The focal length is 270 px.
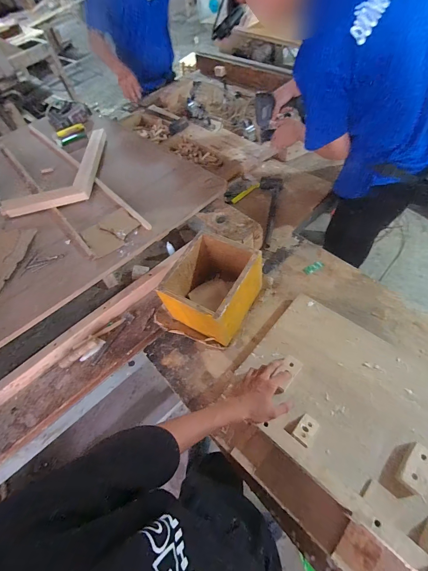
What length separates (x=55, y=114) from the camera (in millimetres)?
1468

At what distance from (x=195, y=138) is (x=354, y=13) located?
85.1 centimetres

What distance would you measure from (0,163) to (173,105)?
3.226 ft

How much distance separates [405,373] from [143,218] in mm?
806

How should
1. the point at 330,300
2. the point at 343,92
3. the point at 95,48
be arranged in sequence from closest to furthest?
the point at 343,92 → the point at 330,300 → the point at 95,48

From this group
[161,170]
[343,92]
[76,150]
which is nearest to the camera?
[343,92]

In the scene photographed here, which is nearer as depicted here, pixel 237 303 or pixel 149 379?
pixel 237 303

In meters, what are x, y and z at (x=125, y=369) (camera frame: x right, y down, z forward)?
(-0.263, 0.250, 0.812)

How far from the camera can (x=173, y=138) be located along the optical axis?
1278 mm

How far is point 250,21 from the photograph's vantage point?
1.53m

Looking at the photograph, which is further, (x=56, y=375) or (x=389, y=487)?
(x=56, y=375)

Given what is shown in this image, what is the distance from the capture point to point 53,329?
0.88 metres

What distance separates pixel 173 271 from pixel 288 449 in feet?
1.47

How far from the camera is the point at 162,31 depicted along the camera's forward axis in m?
1.62

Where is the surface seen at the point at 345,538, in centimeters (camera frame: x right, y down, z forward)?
(22.6, 43.5, 47.0)

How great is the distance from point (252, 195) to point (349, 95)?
471 millimetres

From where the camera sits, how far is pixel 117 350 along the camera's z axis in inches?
30.33

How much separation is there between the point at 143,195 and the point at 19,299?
1.664ft

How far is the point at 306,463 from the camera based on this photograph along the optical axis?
0.49 m

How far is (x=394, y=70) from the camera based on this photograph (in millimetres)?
616

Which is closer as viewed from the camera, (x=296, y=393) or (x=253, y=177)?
(x=296, y=393)

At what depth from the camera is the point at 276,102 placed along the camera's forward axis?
1.01 m

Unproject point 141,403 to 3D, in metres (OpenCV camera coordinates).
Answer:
(-0.392, 0.634, 1.472)
